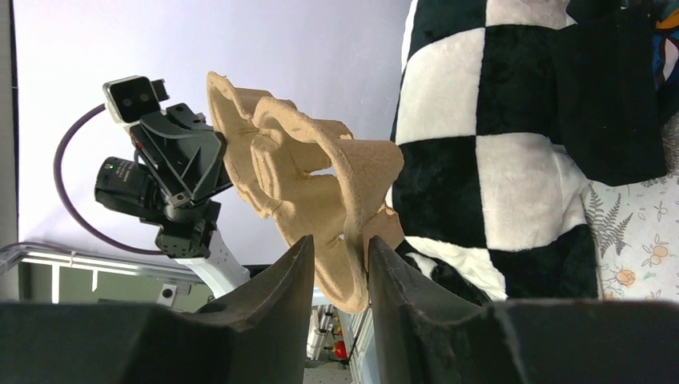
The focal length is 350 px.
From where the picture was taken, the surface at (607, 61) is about thirty-five centimetres away.
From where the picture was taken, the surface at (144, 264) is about eighty-eight centimetres away.
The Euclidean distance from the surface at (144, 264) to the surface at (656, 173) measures one hundred one centimetres.
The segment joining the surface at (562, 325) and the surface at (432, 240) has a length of fifty centimetres.
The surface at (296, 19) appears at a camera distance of seventy-three centimetres.
